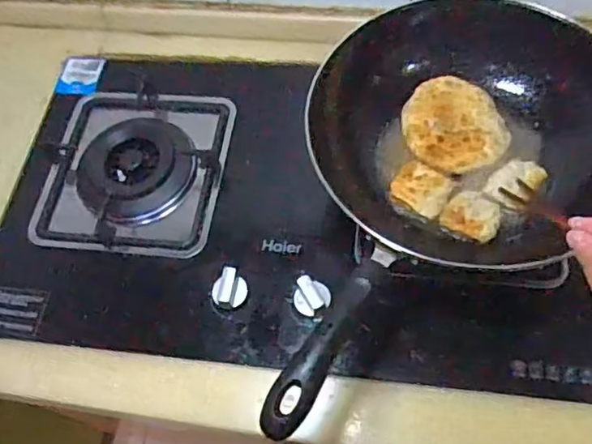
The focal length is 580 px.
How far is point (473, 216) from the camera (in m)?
0.590
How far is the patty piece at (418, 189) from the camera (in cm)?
61.6
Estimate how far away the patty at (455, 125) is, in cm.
65.0
